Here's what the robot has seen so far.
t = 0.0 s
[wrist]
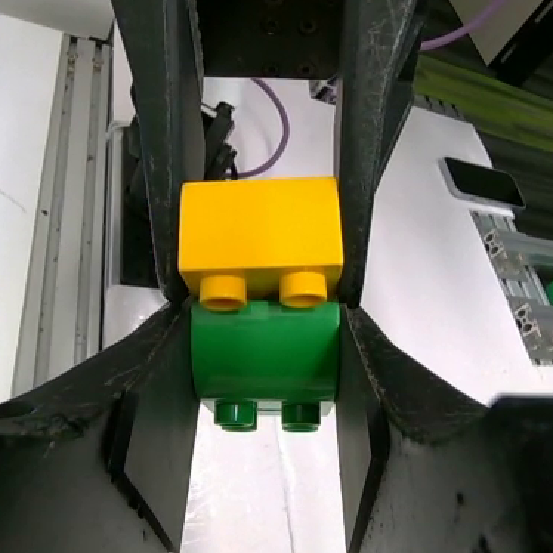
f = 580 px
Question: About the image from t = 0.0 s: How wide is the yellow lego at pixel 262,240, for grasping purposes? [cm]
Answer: Maybe 3.1 cm.

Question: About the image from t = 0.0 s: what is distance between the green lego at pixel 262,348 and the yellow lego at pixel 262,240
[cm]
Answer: The distance is about 2.5 cm.

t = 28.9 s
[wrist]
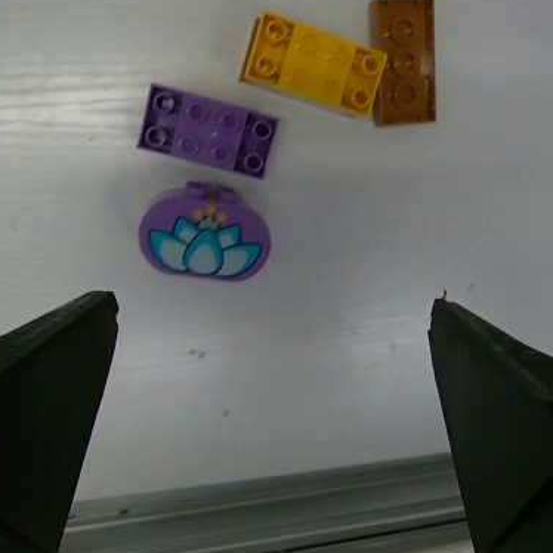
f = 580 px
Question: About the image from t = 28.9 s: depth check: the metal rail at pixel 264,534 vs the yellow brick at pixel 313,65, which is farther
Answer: The metal rail is more distant.

